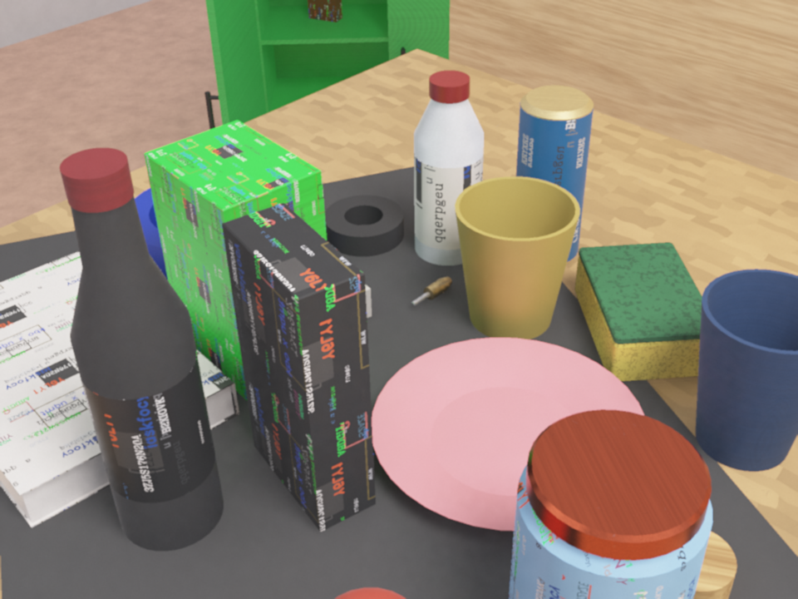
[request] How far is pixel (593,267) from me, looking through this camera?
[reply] 0.708 metres.
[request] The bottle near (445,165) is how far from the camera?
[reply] 0.730 metres.
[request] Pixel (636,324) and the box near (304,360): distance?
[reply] 0.262 metres.
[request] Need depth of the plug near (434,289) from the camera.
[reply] 0.741 metres.
